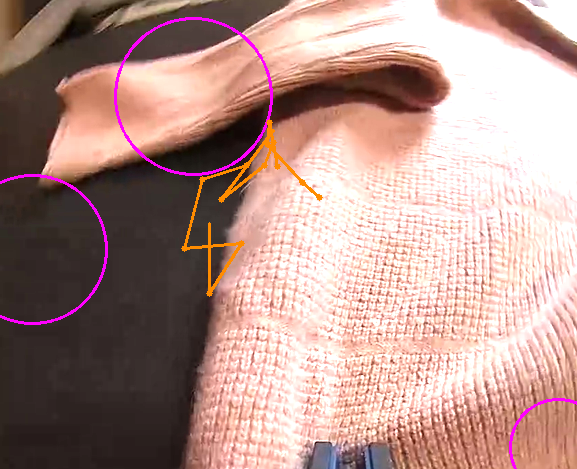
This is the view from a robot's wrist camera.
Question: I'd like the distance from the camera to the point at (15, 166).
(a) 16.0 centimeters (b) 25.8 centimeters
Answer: (b) 25.8 centimeters

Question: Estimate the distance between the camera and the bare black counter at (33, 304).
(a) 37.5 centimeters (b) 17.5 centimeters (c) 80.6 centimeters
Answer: (b) 17.5 centimeters

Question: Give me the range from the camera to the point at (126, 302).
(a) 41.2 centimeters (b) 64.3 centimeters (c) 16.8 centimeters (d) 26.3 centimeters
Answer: (c) 16.8 centimeters

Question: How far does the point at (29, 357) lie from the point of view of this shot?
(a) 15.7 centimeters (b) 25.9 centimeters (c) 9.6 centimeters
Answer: (a) 15.7 centimeters

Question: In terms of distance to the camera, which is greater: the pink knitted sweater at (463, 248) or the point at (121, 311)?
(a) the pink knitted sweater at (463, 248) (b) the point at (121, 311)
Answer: (b) the point at (121, 311)

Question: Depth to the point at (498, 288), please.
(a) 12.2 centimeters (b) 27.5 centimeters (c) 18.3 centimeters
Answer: (a) 12.2 centimeters

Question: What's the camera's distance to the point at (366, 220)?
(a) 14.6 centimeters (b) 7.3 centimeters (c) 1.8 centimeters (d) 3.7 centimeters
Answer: (a) 14.6 centimeters

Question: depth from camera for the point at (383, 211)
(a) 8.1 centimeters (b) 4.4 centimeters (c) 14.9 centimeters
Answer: (c) 14.9 centimeters

